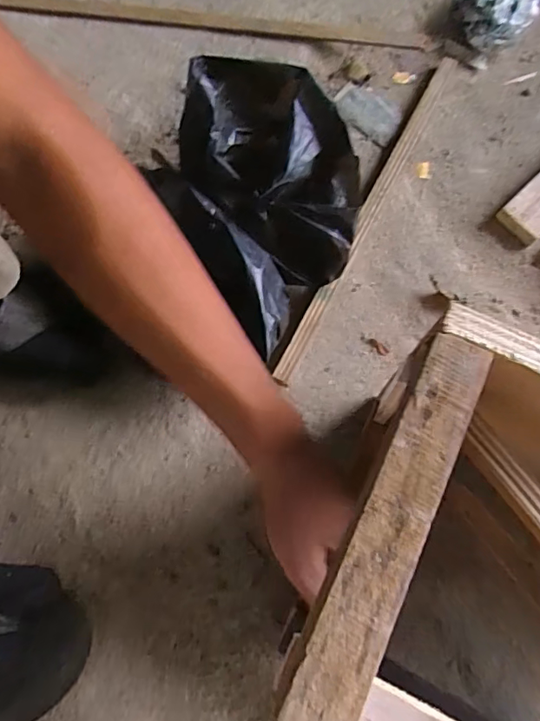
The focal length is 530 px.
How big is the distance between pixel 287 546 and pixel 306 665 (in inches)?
4.14

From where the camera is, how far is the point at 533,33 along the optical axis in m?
0.64

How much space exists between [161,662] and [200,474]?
0.467ft

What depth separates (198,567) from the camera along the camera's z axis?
450 millimetres

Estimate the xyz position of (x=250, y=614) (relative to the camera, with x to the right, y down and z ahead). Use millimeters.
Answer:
(-14, 201, 438)

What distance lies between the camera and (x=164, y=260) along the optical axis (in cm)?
29.9

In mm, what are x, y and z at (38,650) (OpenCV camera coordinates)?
(-166, 208, 409)

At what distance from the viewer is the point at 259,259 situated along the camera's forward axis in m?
0.46

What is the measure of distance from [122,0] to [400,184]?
0.39 m

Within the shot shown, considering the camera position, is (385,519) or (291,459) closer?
(385,519)

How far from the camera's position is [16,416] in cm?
48.8

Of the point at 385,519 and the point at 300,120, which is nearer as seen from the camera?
the point at 385,519

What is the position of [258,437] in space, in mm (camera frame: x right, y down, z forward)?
(-7, 48, 339)

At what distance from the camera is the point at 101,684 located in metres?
0.43

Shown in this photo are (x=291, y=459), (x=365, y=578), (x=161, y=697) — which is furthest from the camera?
(x=161, y=697)

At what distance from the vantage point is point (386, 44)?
1.928 feet

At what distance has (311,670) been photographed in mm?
232

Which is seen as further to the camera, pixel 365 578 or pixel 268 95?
pixel 268 95

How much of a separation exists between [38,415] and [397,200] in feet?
1.37

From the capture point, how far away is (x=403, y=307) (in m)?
0.52

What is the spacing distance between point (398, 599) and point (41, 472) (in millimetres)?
345

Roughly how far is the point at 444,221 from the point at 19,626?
52.8cm

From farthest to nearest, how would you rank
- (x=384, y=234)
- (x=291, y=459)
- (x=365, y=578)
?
(x=384, y=234)
(x=291, y=459)
(x=365, y=578)
